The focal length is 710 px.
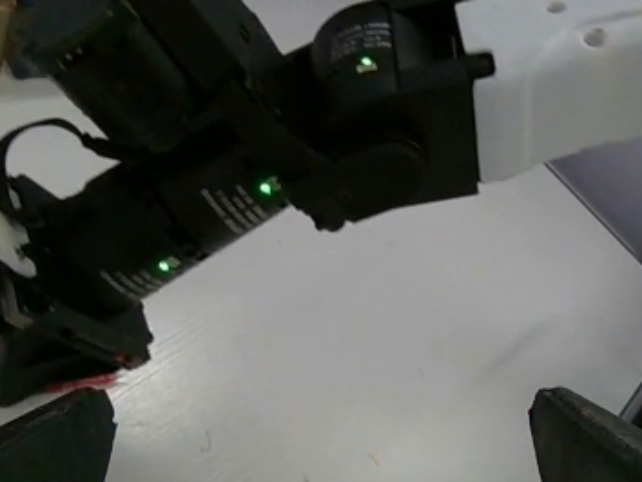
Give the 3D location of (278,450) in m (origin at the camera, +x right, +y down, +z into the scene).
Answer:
(-0.027, 0.132, 0.436)

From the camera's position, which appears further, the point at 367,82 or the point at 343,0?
the point at 343,0

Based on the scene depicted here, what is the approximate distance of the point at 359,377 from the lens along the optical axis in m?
0.50

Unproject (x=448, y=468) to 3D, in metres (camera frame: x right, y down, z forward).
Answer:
(0.090, 0.160, 0.483)

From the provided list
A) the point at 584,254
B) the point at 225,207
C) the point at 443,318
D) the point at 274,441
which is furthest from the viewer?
the point at 584,254

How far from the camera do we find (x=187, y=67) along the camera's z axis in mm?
257

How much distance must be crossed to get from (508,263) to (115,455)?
40.9 centimetres

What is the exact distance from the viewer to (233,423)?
433 millimetres

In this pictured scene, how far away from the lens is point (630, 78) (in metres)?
0.26

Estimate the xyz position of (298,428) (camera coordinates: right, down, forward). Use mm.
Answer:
(-15, 122, 452)

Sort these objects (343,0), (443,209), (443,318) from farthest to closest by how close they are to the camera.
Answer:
(343,0)
(443,209)
(443,318)

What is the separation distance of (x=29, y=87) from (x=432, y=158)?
36.6 centimetres

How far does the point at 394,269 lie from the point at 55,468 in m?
0.48

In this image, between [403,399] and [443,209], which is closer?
[403,399]

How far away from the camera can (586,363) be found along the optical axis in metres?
0.62

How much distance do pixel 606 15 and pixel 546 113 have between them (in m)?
0.04

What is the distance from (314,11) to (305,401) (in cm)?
46.7

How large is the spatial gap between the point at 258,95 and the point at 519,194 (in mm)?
532

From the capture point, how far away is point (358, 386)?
1.620ft

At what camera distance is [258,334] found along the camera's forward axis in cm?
48.4

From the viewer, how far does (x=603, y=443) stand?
10.7 cm

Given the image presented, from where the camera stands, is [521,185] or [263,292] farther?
[521,185]

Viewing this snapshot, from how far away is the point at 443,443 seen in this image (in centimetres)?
49.6
